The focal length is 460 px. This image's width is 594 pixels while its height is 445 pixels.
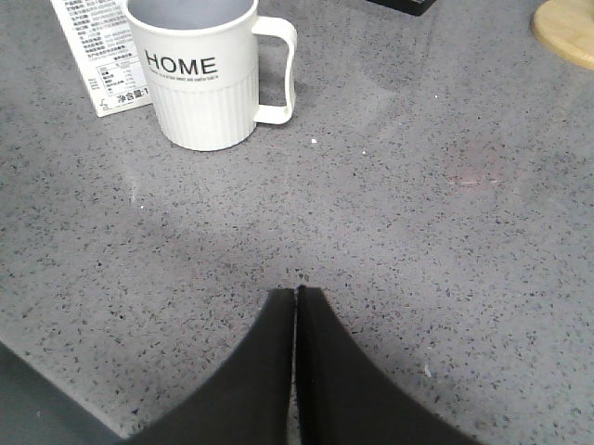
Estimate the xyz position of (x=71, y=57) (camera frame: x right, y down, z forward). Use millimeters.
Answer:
(-192, -133, 397)

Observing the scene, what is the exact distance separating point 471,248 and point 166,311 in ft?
0.62

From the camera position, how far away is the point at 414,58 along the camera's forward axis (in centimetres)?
43.0

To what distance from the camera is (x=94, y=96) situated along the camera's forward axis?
340mm

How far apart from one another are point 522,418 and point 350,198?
159 millimetres

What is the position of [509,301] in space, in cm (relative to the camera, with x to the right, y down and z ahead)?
(12.4, 5.2, 26.6)

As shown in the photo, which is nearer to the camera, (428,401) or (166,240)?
(428,401)

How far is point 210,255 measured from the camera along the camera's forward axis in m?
0.28

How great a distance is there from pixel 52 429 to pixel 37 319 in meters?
0.06

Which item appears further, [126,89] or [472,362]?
[126,89]

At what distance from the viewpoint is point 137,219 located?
294 mm

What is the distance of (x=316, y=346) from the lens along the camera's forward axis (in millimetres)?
85

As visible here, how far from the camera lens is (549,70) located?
424mm

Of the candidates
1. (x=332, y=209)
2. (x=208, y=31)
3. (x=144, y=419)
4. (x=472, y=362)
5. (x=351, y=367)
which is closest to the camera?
(x=351, y=367)

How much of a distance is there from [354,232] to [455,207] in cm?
7.4

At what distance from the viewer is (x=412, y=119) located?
370 mm

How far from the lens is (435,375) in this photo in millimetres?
236

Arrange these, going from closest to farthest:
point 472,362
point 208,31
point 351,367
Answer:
point 351,367
point 472,362
point 208,31

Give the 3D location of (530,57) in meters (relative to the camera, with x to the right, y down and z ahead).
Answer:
(0.224, -0.146, 0.438)

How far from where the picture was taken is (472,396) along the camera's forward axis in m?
0.23

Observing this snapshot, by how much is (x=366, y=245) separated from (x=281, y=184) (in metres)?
0.07

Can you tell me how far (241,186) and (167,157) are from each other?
6.1 cm

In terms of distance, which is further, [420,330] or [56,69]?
[56,69]
